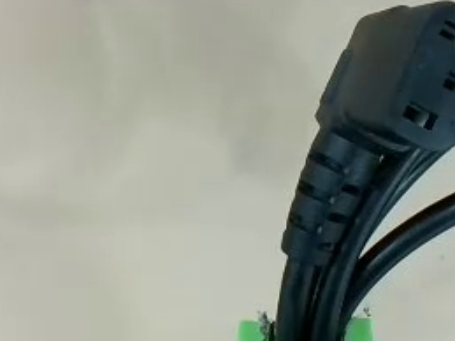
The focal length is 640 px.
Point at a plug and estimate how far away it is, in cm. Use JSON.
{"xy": [413, 74], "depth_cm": 11.6}
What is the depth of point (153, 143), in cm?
31.3
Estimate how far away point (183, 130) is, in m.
0.313
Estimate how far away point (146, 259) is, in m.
0.330
